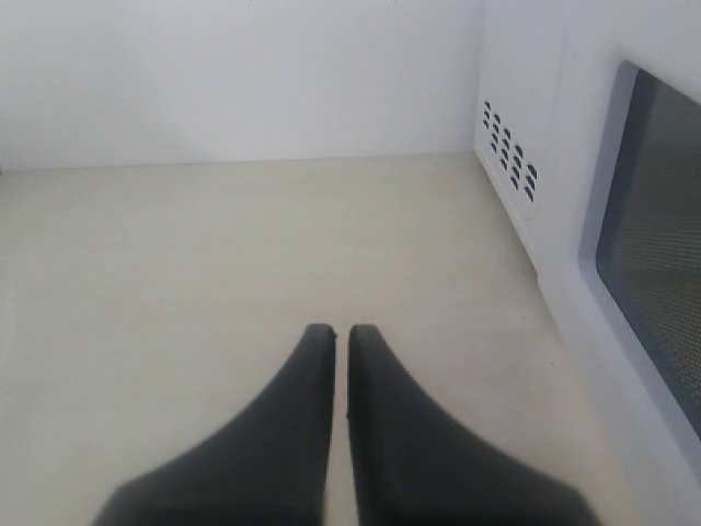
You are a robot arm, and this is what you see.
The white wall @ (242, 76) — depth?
Roughly 60.1 cm from the viewpoint.
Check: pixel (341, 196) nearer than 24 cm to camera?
No.
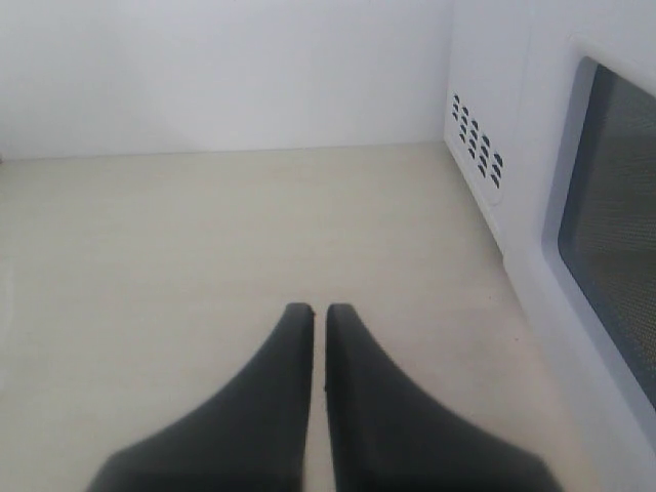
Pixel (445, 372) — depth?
Roughly 34.9 cm from the viewpoint.
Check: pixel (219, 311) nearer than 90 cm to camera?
Yes.
